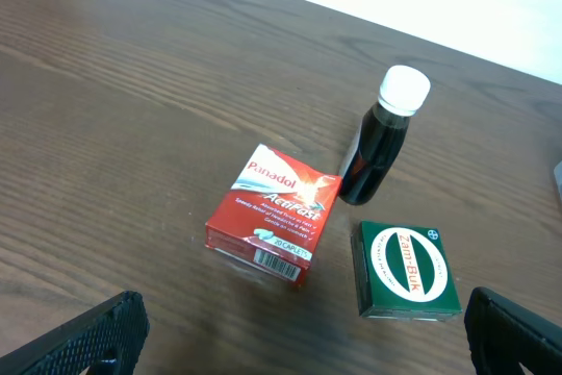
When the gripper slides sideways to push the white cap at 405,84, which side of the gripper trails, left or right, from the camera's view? Left.
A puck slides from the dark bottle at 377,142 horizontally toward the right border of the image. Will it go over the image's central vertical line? No.
